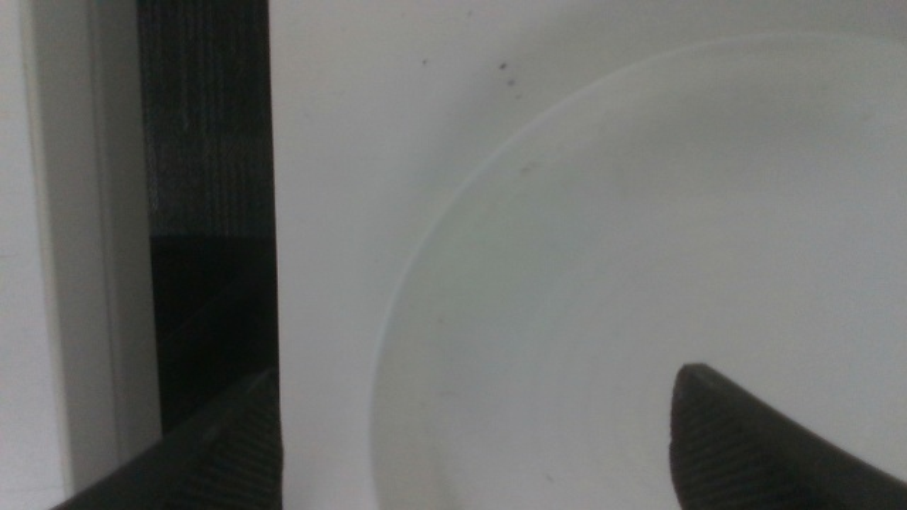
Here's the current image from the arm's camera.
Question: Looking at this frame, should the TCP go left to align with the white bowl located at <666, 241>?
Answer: No

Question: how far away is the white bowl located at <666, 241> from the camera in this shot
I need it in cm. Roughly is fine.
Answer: Approximately 16 cm

